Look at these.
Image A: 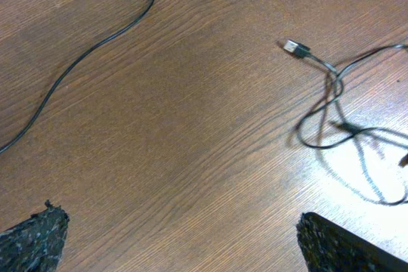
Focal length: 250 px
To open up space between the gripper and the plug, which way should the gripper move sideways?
left
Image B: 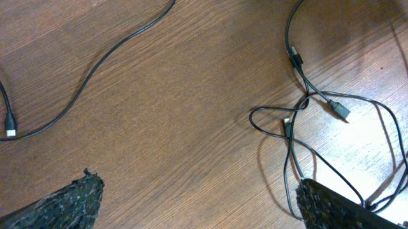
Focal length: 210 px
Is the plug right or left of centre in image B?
left
